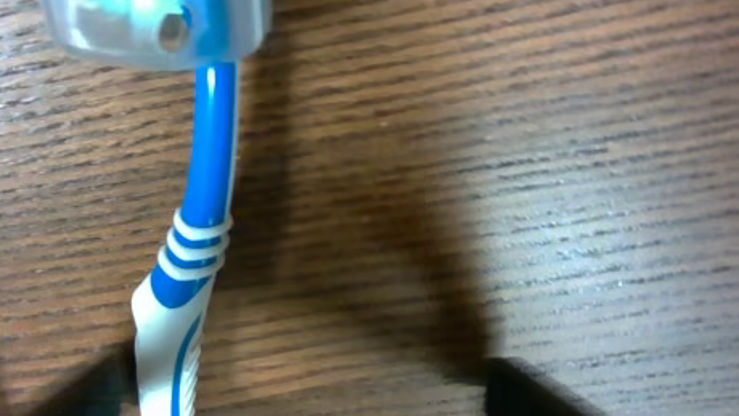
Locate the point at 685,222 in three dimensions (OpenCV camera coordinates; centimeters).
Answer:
(5.2, 0.2, 9.2)

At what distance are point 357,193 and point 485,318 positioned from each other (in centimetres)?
3.5

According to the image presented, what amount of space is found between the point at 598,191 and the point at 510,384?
3.3 cm

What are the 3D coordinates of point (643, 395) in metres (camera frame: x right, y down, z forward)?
(0.055, 0.038, 0.112)

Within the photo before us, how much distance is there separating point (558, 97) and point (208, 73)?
5.0 cm

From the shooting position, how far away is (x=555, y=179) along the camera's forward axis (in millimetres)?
85

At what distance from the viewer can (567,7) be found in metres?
0.072

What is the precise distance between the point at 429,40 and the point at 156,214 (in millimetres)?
49

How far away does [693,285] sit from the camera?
9.9 cm

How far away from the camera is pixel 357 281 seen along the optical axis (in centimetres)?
9.0

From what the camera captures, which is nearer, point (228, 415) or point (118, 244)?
point (118, 244)

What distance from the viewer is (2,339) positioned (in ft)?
0.287

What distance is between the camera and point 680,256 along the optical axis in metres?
0.095

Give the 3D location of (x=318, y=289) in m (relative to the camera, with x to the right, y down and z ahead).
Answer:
(-0.009, 0.014, 0.090)

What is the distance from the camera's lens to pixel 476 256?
0.090 m

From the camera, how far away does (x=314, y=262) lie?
0.285 ft

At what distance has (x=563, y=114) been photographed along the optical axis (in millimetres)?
80

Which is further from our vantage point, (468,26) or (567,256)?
(567,256)

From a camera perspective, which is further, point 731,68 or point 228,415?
point 228,415

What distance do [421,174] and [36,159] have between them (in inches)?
2.30

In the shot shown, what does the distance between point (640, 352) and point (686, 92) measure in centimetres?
5.2
